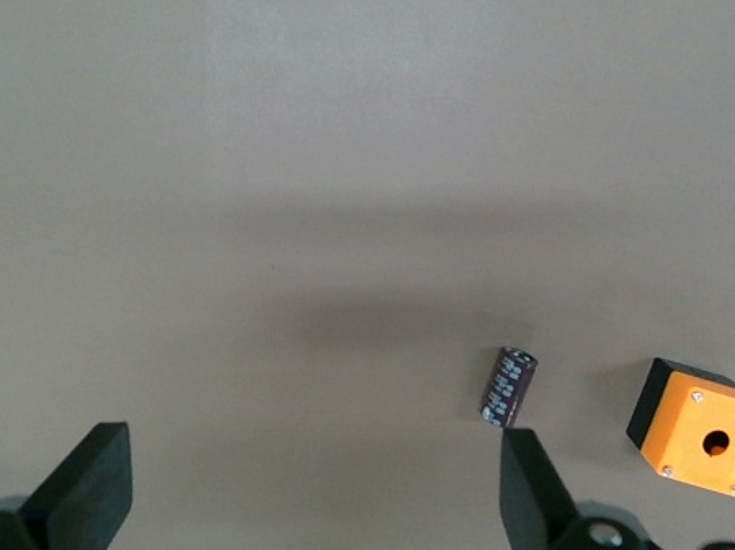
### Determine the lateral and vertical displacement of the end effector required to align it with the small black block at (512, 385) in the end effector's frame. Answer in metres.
right by 0.137 metres; down by 0.124 metres

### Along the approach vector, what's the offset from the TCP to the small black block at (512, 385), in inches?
~13.5 inches

